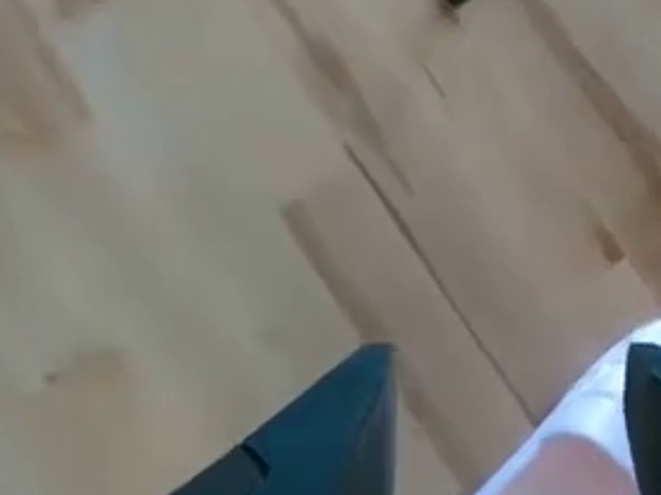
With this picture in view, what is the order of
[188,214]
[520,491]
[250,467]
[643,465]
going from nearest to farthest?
1. [250,467]
2. [643,465]
3. [520,491]
4. [188,214]

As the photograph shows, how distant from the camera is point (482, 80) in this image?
1.269 ft

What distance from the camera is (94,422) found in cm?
35.4

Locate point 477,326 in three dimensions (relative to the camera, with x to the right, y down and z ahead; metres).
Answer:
(0.070, 0.037, 0.365)

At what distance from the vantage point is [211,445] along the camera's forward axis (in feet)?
1.157

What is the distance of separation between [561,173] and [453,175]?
0.055 metres

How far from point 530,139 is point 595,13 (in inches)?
3.20

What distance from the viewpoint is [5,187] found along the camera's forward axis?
370 mm

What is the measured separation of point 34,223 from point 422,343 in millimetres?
180

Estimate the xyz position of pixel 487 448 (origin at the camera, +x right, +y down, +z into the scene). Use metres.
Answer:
(0.073, 0.093, 0.355)

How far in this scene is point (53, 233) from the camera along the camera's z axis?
36.7cm

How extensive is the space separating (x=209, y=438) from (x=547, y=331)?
0.162 metres

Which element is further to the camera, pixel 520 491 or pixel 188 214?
pixel 188 214

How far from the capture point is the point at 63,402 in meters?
0.355

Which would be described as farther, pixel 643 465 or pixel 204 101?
pixel 204 101

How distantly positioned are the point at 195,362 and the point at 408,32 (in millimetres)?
189

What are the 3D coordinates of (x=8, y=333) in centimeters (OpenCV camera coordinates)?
(-13.5, 3.7, 35.9)

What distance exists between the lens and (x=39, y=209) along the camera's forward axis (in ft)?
1.211

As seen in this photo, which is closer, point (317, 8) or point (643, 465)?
point (643, 465)

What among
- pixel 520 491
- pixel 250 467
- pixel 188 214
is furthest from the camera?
pixel 188 214

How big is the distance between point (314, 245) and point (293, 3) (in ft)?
0.397

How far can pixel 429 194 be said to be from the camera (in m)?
0.376

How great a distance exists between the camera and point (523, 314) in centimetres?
36.7
